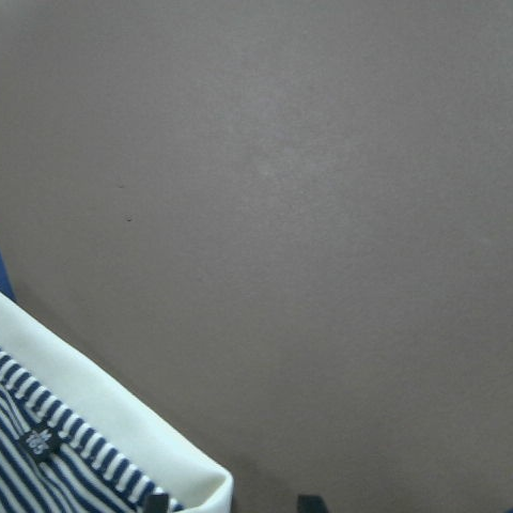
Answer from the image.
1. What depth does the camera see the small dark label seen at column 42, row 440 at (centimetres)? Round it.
About 21 cm
